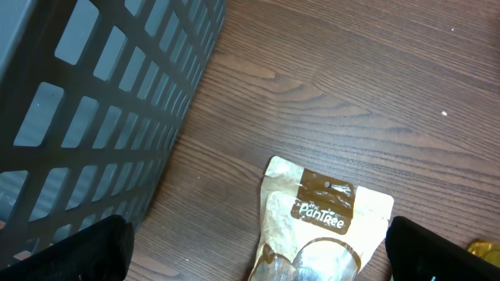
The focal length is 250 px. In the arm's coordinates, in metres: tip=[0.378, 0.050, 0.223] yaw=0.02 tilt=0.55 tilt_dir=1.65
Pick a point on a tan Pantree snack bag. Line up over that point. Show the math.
Tan Pantree snack bag: at (323, 222)
Spot straight below the gripper: (256, 185)
Gap right in the picture ≈ 0.080 m
Gap up in the picture ≈ -0.042 m
Picture right, in the arm's axes = (cos(yaw), sin(yaw)) = (cos(0.02), sin(0.02)) = (1.000, 0.020)
Picture up, in the arm's axes = (-sin(yaw), cos(yaw)) = (-0.020, 1.000)
Move = gap right × picture right + gap up × picture up = 0.080 × (1.000, 0.020) + (-0.042) × (-0.020, 1.000) = (0.081, -0.040) m
Target = tip + move = (0.378, 0.050) + (0.081, -0.040) = (0.459, 0.010) m
Length of the move = √(0.081² + (-0.040)²) = 0.090 m
Lined up already (within 0.02 m)? 0.090 ≥ 0.02, so no
